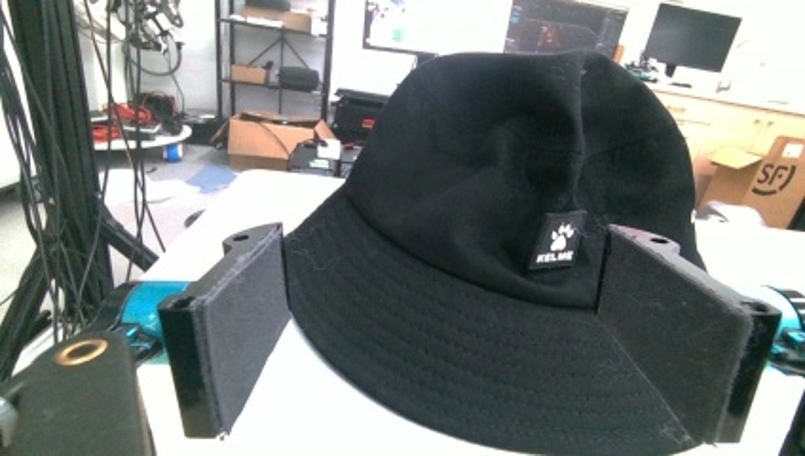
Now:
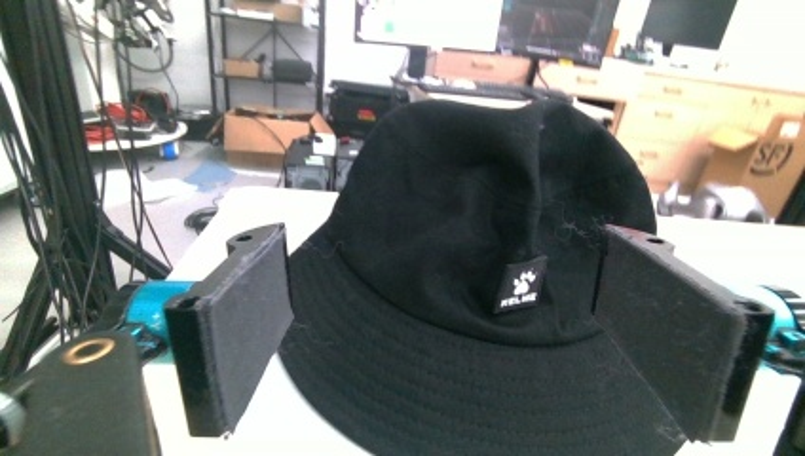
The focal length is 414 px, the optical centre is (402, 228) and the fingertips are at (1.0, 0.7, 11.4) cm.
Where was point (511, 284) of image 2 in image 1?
[549, 236]
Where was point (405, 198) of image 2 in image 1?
[431, 154]
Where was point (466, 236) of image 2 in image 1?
[499, 188]
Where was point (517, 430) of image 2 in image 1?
[556, 392]
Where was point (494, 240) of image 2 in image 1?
[529, 193]
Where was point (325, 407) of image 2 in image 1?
[344, 364]
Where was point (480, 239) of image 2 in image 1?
[515, 191]
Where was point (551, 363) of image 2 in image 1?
[590, 327]
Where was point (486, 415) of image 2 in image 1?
[522, 376]
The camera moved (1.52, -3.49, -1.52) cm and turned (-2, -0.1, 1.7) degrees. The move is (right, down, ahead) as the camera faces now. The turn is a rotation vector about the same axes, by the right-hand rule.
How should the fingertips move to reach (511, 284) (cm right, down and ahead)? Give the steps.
In image 1: (549, 236)
Lens distortion: small
Corrected for the turn = (549, 236) rotated by (2, 0.1, -1.7) degrees = (550, 217)
Parallax in y = 217 − 284 = -67 px
Pixels from centre = 217 − 228 = -11 px
Depth = (focal length × move down − pixels from centre × move ahead) / parallax = (414 × (-3.49) − (-11) × (-1.52)) / (-67) = (-1444.86 − 16.72) / (-67) = -1461.58 / (-67) = 21.8 cm
Right of the camera = (x − centre x) × depth / focal length = (511 − 402) × 21.8 / 414 = 5.7 cm
Down from the camera = (y − centre y) × depth / focal length = (284 − 228) × 21.8 / 414 = 2.9 cm
Offset = (right, down, depth) − fingertips = (5.7, 2.9, 21.8) − (1.0, 0.7, 11.4) = (4.7, 2.2, 10.4) cm
Between the fingers? no
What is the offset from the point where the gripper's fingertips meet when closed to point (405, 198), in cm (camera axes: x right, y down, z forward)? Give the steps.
In image 1: (431, 154)
Lens distortion: small
Corrected for the turn = (431, 154) rotated by (2, 0.1, -1.7) degrees = (429, 138)
Parallax in y = 138 − 198 = -60 px
Pixels from centre = 138 − 228 = -90 px
Depth = (focal length × move down − pixels from centre × move ahead) / parallax = (414 × (-3.49) − (-90) × (-1.52)) / (-60) = (-1444.86 − 136.8) / (-60) = -1581.66 / (-60) = 26.4 cm
Right of the camera = (x − centre x) × depth / focal length = (405 − 402) × 26.4 / 414 = 0.2 cm
Down from the camera = (y − centre y) × depth / focal length = (198 − 228) × 26.4 / 414 = -1.9 cm
Offset = (right, down, depth) − fingertips = (0.2, -1.9, 26.4) − (1.0, 0.7, 11.4) = (-0.8, -2.6, 15.0) cm
Between the fingers? no
